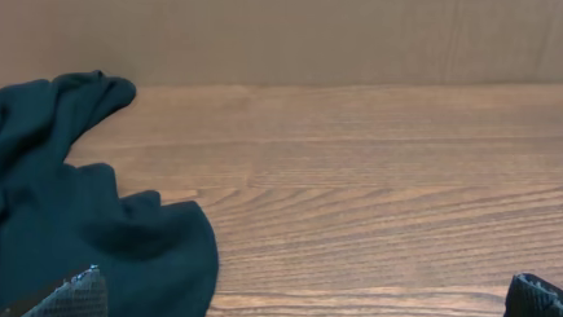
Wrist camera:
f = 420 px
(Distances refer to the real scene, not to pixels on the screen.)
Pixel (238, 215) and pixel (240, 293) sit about 8.3 cm from each other.
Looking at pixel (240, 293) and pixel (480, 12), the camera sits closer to pixel (240, 293).
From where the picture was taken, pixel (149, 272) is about 29.8 cm away.
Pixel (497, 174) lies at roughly 40.7 cm from the camera.
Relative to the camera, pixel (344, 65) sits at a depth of 59.7 cm.
